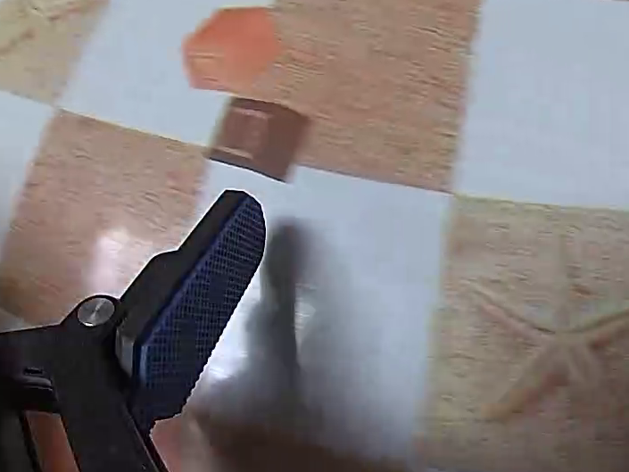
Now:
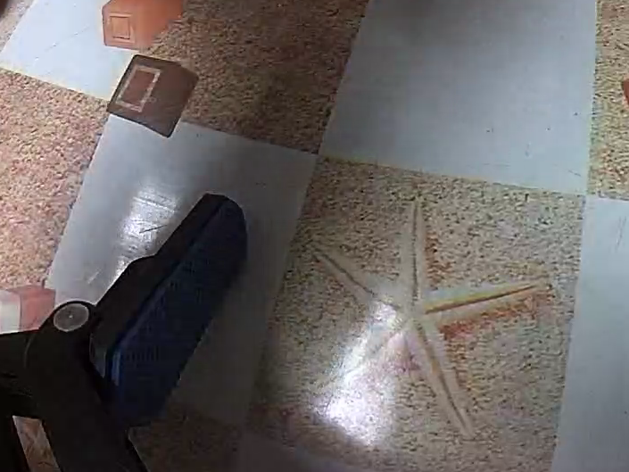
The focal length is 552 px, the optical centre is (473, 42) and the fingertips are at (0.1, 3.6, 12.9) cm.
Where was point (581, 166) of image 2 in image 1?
out of view
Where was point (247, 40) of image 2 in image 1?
[356, 80]
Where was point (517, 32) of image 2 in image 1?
[619, 66]
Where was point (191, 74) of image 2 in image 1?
[301, 116]
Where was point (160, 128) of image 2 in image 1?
[275, 173]
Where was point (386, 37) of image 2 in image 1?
[499, 74]
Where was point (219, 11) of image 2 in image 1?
[319, 49]
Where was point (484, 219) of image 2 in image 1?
[616, 243]
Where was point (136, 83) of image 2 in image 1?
[237, 127]
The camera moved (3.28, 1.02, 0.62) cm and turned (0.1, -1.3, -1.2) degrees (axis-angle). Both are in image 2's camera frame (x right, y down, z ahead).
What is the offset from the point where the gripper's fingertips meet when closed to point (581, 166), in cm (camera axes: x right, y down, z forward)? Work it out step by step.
Match in image 1: out of view, so can't triangulate
Depth by eye ≈ 11.9 cm
Right of the camera = (x - centre x) · depth / focal length = (581 - 473) · 11.9 / 552 = 2.3 cm
Down from the camera = (y - centre y) · depth / focal length = (166 - 42) · 11.9 / 552 = 2.7 cm
From the fingertips = (right, down, depth) - fingertips = (2.3, 2.7, 11.9) - (0.1, 3.6, 12.9) = (2.2, -0.9, -1.0) cm
Between the fingers? maybe
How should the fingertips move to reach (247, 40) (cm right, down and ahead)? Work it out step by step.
Match in image 1: (356, 80)
Lens distortion: too large to triangulate
Depth by eye ≈ 14.0 cm
Right of the camera ≈ -6.1 cm
Down from the camera ≈ -0.1 cm
From the fingertips = (right, down, depth) - fingertips = (-6.1, -0.1, 14.0) - (0.1, 3.6, 12.9) = (-6.2, -3.7, 1.1) cm
Between the fingers? no
